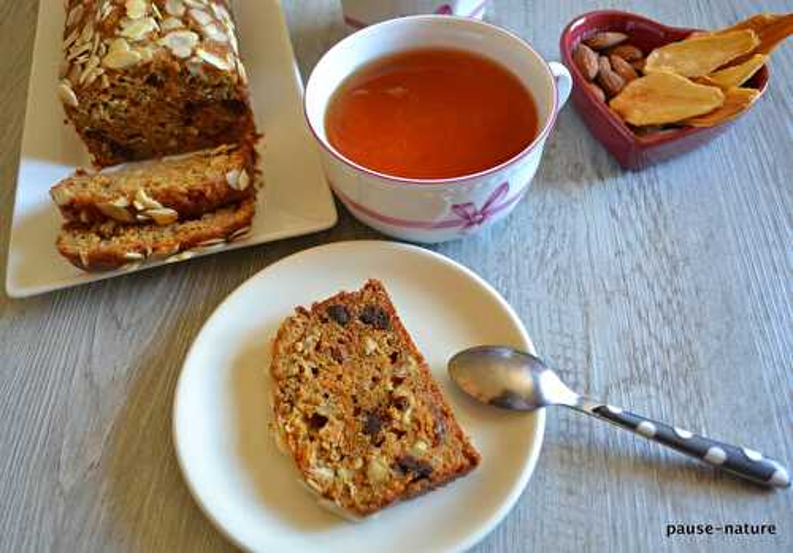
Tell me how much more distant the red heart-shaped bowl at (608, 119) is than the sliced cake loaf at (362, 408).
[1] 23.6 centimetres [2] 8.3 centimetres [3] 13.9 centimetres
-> [2]
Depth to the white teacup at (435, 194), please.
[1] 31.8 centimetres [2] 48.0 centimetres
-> [2]
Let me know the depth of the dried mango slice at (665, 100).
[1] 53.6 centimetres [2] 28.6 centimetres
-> [1]
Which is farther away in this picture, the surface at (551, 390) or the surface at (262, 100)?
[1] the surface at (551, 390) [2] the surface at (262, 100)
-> [2]
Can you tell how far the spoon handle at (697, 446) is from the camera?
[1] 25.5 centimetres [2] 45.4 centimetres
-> [2]
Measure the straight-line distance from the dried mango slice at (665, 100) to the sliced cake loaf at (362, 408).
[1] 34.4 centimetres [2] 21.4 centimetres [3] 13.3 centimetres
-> [2]
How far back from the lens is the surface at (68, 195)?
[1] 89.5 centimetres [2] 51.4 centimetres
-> [2]
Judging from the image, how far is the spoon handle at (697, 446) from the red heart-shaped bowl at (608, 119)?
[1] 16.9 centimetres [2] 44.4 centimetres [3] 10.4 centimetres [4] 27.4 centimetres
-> [1]
